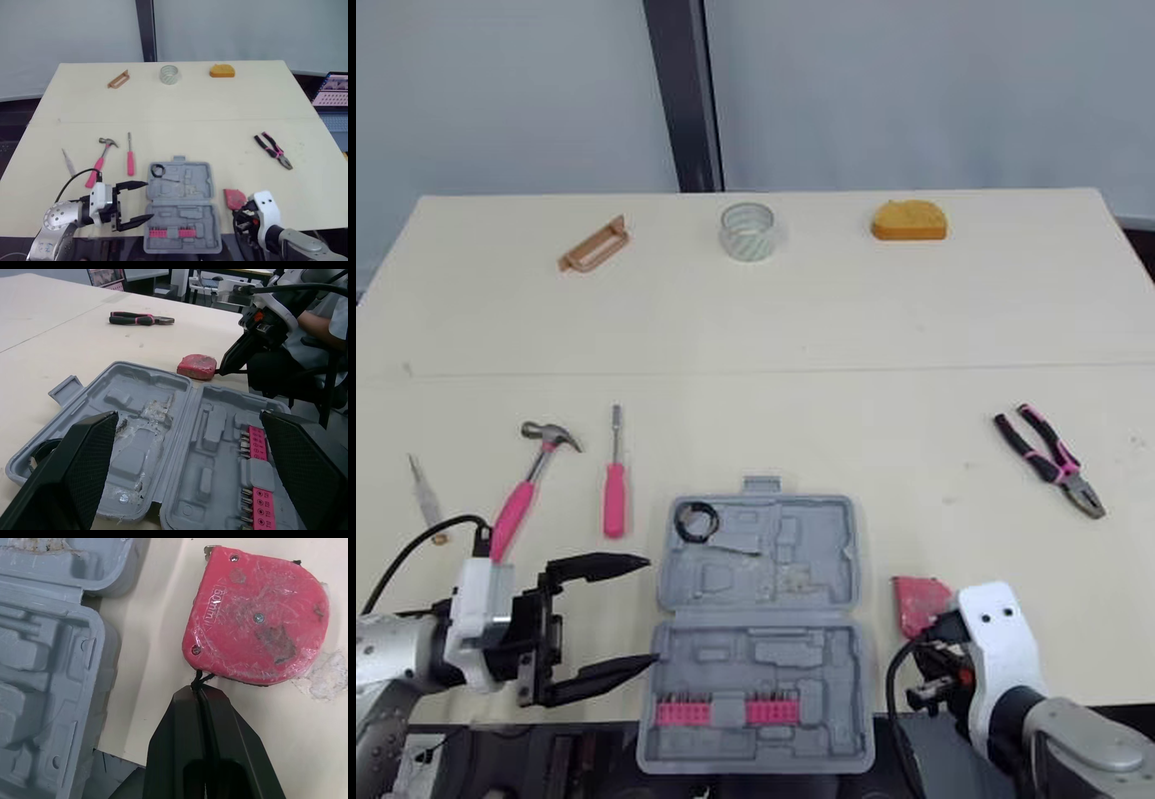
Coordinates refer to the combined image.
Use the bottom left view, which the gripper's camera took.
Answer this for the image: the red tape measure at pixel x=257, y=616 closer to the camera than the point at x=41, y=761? Yes.
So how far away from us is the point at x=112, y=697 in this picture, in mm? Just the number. 128
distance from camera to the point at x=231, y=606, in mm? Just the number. 94
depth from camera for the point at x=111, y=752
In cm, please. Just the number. 13
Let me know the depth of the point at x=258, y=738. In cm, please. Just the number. 7
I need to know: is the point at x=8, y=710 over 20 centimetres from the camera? No.
